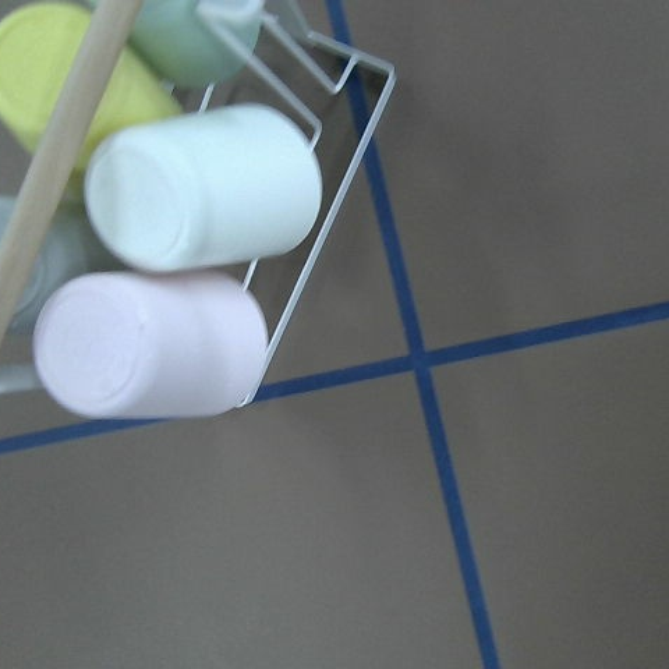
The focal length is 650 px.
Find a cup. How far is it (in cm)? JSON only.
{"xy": [211, 188], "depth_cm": 25.3}
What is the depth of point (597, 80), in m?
0.373
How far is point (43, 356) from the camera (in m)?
0.256
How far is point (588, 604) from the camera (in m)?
0.380
